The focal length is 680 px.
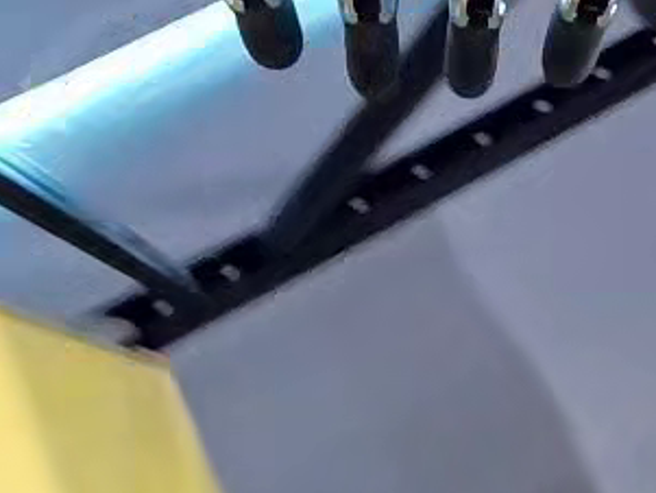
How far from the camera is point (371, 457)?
0.71m

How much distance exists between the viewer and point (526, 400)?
700mm

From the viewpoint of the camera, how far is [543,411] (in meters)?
0.69

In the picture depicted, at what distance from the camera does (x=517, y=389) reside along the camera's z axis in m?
0.71
